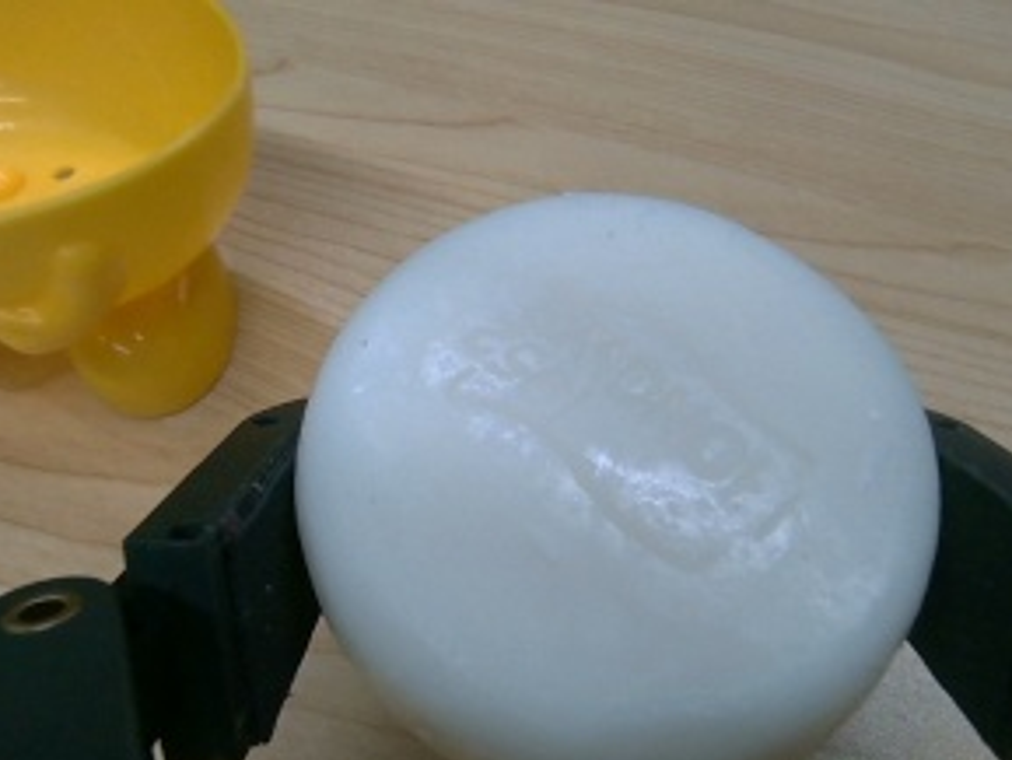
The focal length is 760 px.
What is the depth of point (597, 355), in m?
0.074
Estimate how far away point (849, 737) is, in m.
0.115
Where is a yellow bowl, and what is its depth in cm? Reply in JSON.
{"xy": [19, 131], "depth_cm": 15.1}
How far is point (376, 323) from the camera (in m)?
0.078
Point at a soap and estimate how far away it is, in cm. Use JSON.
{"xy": [618, 481], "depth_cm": 6.9}
